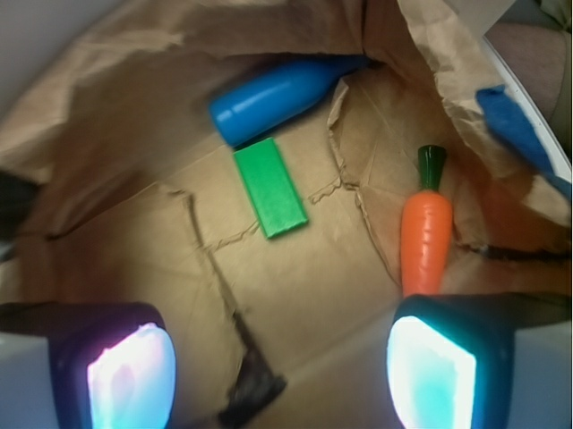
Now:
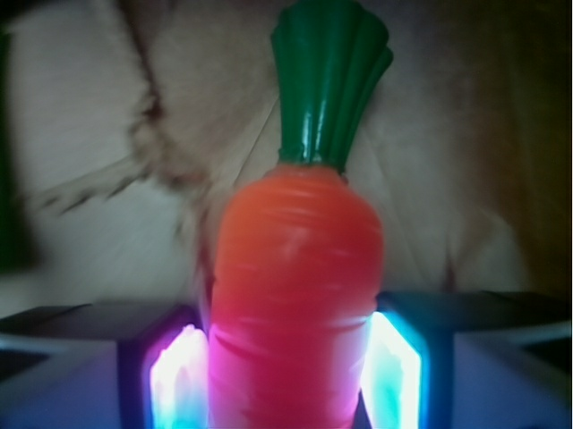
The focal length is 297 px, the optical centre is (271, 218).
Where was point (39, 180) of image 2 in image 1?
[303, 191]
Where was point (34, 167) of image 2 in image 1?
[300, 187]
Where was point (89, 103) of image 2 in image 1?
[316, 164]
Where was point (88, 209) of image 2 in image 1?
[320, 200]
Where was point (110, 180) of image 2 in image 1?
[327, 189]
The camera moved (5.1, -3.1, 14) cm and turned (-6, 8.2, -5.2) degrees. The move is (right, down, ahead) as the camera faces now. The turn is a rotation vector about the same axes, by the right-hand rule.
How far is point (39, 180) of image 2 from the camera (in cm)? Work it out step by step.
Match in image 1: (303, 191)
Lens distortion: too large to triangulate
Depth by eye ≈ 6.8 cm
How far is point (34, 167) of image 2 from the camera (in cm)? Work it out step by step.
Match in image 1: (300, 187)
Lens distortion: too large to triangulate
Depth by eye ≈ 6.7 cm
